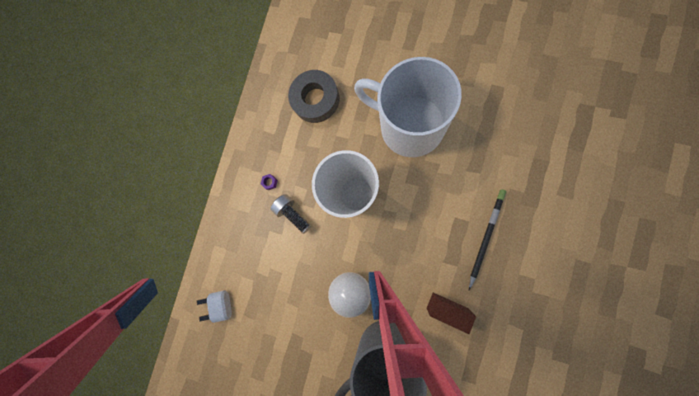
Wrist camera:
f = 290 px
Q: Give me the difference in range between the cup at (344, 184) and the ball at (349, 294), the first being farther.
A: The cup at (344, 184) is farther by 0.063 m.
Q: Compute the depth of the bolt at (286, 209) in camera coordinates.
A: Depth: 0.378 m.
Q: depth of the nut at (265, 181)
A: I'd estimate 0.404 m.
Q: Is the point at (82, 83) more in the foreground than the pen at (487, 237)? True or false?
A: false
Q: Quick one: depth of the block at (451, 313)?
A: Approximately 0.324 m.
